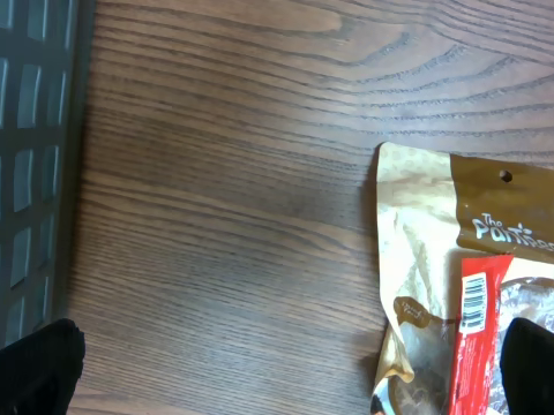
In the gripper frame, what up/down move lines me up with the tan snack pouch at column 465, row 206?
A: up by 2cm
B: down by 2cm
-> B: down by 2cm
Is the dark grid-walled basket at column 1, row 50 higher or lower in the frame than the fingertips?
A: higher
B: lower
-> A: higher
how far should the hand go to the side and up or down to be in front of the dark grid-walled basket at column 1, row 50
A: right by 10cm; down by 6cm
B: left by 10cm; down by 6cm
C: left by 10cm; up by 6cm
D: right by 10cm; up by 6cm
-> C: left by 10cm; up by 6cm
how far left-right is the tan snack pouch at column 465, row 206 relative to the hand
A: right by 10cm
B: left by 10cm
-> A: right by 10cm
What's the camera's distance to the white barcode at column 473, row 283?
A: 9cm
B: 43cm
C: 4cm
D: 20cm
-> D: 20cm
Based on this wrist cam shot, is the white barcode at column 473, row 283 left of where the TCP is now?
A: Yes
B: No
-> B: No
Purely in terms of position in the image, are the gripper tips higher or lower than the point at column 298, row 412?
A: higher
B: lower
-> A: higher
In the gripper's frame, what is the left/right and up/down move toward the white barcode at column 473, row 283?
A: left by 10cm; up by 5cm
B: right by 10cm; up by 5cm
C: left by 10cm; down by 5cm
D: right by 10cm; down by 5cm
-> D: right by 10cm; down by 5cm
